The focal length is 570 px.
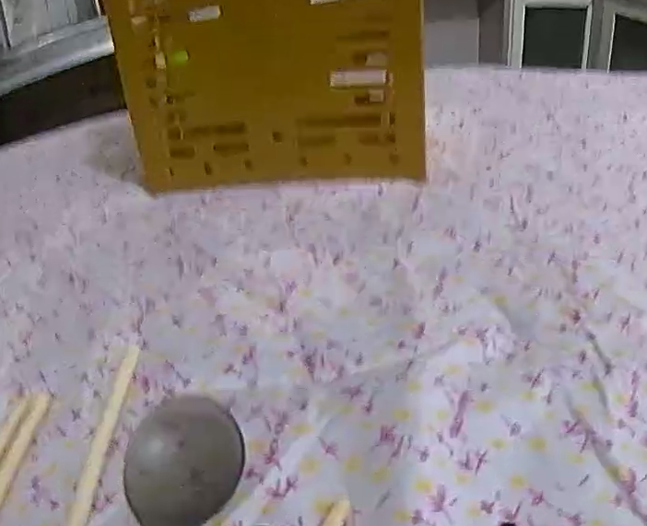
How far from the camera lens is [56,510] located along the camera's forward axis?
0.141 meters

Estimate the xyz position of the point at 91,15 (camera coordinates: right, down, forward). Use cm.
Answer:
(-54.9, -61.1, 118.2)

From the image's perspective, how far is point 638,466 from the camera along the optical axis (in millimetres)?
130

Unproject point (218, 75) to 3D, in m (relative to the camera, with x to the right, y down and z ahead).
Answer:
(-0.052, -0.093, 0.265)

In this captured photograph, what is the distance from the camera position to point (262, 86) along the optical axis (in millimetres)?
266

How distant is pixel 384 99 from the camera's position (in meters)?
0.262

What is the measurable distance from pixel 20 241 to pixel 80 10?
3.950 ft

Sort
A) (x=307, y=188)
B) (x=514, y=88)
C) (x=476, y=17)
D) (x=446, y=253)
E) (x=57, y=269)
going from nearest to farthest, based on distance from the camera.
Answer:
(x=446, y=253), (x=57, y=269), (x=307, y=188), (x=514, y=88), (x=476, y=17)

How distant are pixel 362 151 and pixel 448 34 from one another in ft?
3.566

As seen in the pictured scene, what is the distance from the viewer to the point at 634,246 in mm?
216

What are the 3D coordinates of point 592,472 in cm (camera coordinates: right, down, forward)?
(7.1, 5.3, 13.1)

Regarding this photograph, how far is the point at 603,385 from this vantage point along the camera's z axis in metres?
0.155

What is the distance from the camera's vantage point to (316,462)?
0.146 meters

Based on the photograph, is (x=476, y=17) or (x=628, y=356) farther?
(x=476, y=17)

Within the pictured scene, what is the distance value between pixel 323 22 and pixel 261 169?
83 millimetres

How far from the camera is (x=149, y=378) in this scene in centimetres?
18.2

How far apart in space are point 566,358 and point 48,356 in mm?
186

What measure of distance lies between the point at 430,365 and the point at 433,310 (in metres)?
0.026

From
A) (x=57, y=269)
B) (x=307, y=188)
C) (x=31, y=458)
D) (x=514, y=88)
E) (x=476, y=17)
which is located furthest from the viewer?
(x=476, y=17)

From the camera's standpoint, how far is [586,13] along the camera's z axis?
127.2cm

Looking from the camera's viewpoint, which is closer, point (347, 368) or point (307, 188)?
point (347, 368)

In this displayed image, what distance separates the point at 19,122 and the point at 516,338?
0.998 m

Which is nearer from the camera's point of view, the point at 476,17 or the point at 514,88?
the point at 514,88
